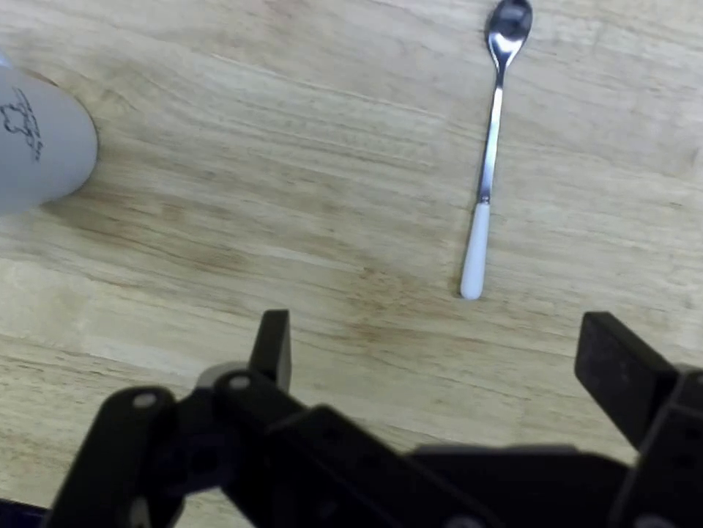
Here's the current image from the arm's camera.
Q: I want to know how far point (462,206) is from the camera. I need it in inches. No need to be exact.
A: about 13 inches
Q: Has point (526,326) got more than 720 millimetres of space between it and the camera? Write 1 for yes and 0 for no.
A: 0
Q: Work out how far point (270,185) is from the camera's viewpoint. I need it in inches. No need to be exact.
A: about 13 inches
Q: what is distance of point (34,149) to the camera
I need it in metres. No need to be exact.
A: about 0.24 metres
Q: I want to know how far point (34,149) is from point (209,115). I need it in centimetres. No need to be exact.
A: about 10 centimetres
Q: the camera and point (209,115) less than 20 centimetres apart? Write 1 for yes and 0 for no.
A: 0
